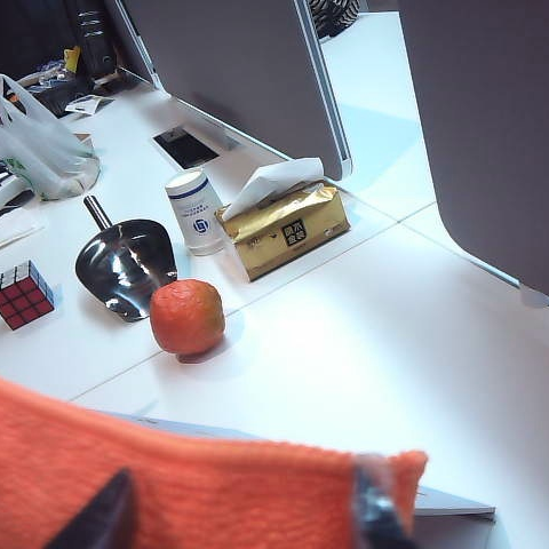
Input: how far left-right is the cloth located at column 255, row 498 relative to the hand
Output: 0.2 cm to the right.
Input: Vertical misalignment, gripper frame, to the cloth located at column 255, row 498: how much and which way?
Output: 0.5 cm down.
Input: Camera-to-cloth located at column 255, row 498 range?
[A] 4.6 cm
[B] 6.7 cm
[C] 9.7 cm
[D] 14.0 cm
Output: [C] 9.7 cm
